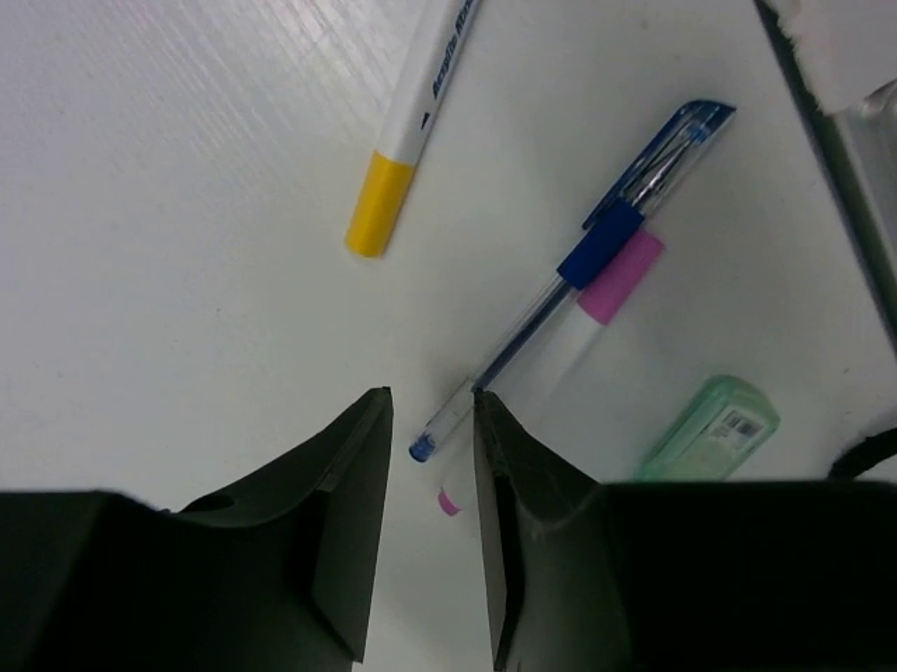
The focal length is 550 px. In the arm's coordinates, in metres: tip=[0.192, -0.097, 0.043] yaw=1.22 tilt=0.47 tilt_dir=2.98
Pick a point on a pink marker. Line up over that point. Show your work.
Pink marker: at (603, 300)
Where the gripper would land: (445, 339)
Offset right in the picture ≈ 0.050 m
Offset up in the picture ≈ 0.016 m
Picture right, in the arm's axes = (cos(yaw), sin(yaw)) = (cos(1.22), sin(1.22)) = (0.344, 0.939)
Picture up, in the arm's axes = (-sin(yaw), cos(yaw)) = (-0.939, 0.344)
Move = offset right × picture right + offset up × picture up = 0.050 × (0.344, 0.939) + 0.016 × (-0.939, 0.344) = (0.002, 0.052) m
Target = tip + move = (0.192, -0.097) + (0.002, 0.052) = (0.194, -0.045) m
Distance to move = √(0.002² + 0.052²) = 0.052 m
Lined up before the move (within 0.02 m)? 0.052 ≥ 0.02, so no
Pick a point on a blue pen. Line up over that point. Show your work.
Blue pen: at (680, 143)
Where the gripper would land: (445, 339)
Offset right in the picture ≈ 0.069 m
Offset up in the picture ≈ 0.064 m
Picture right, in the arm's axes = (cos(yaw), sin(yaw)) = (cos(1.22), sin(1.22)) = (0.344, 0.939)
Picture up, in the arm's axes = (-sin(yaw), cos(yaw)) = (-0.939, 0.344)
Move = offset right × picture right + offset up × picture up = 0.069 × (0.344, 0.939) + 0.064 × (-0.939, 0.344) = (-0.036, 0.087) m
Target = tip + move = (0.192, -0.097) + (-0.036, 0.087) = (0.156, -0.010) m
Distance to move = √((-0.036)² + 0.087²) = 0.094 m
Lined up before the move (within 0.02 m)? 0.094 ≥ 0.02, so no
